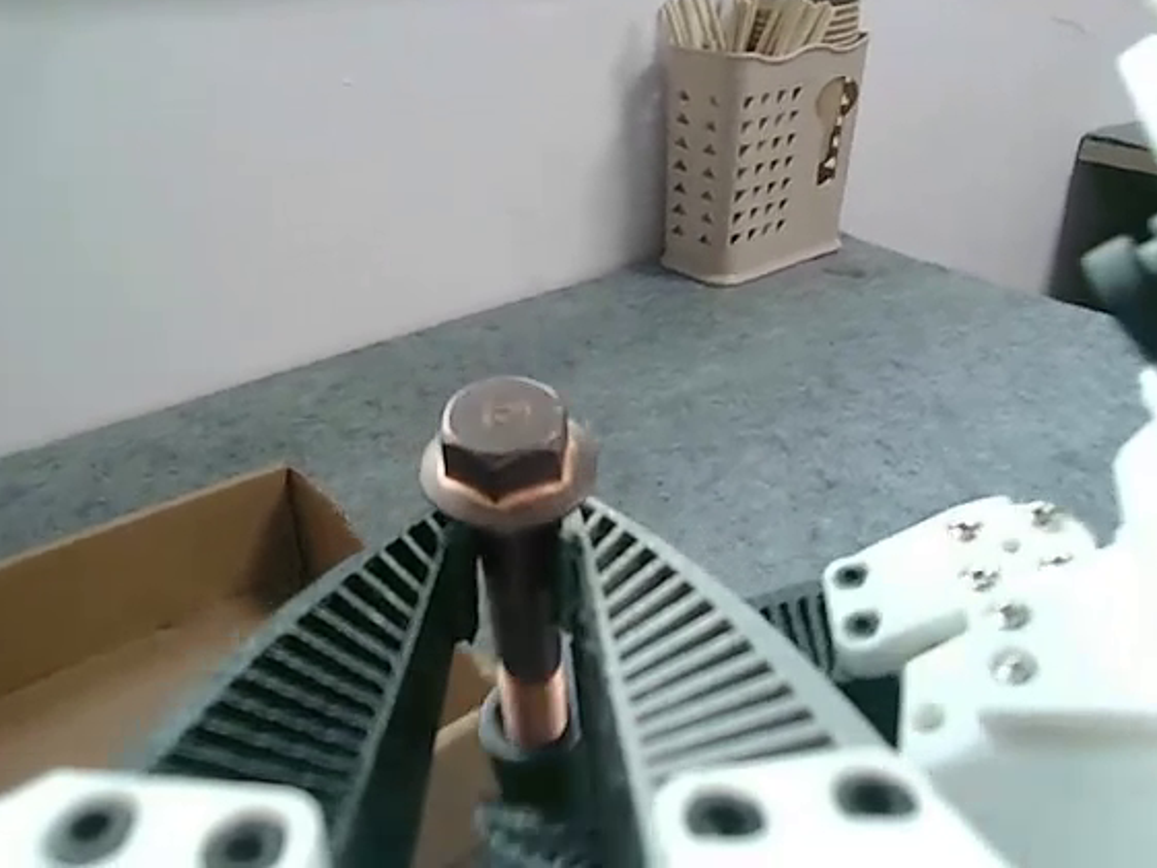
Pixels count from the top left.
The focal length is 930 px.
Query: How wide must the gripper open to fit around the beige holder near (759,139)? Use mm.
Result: Around 132 mm
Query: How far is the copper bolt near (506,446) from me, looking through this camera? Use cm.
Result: Around 10.4 cm
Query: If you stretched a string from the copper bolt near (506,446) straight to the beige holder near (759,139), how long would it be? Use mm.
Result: Around 557 mm
